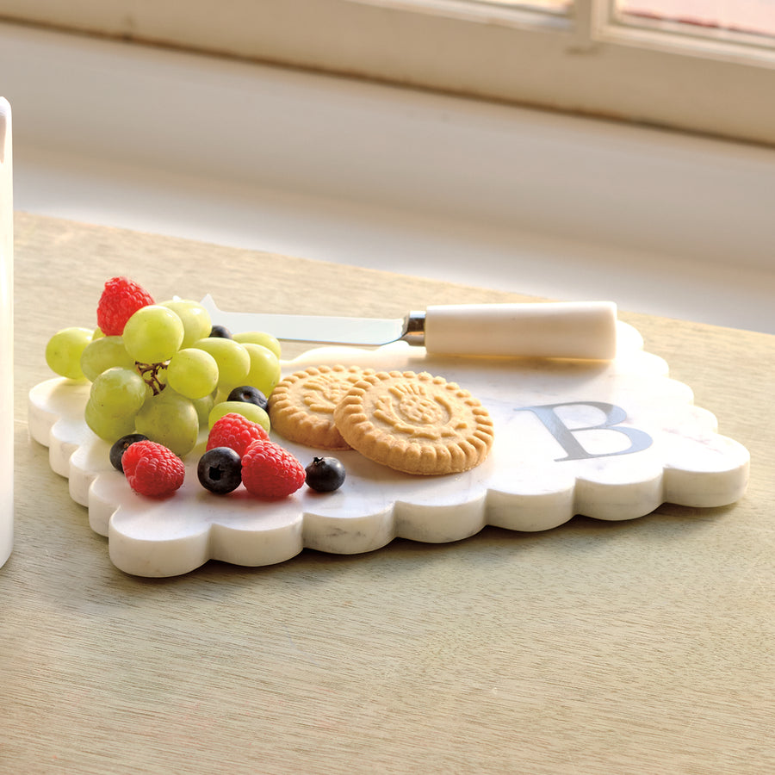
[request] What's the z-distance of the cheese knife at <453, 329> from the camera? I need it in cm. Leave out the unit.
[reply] 67.3
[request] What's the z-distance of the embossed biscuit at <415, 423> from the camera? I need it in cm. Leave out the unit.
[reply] 60.2
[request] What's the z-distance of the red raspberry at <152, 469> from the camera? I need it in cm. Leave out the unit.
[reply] 56.6
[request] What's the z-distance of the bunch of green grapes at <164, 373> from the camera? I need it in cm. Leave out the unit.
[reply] 60.9
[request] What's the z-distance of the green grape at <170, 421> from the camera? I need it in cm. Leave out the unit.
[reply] 59.0
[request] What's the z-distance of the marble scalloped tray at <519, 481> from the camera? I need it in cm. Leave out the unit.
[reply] 59.4
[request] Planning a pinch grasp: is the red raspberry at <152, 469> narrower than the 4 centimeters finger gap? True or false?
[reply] True
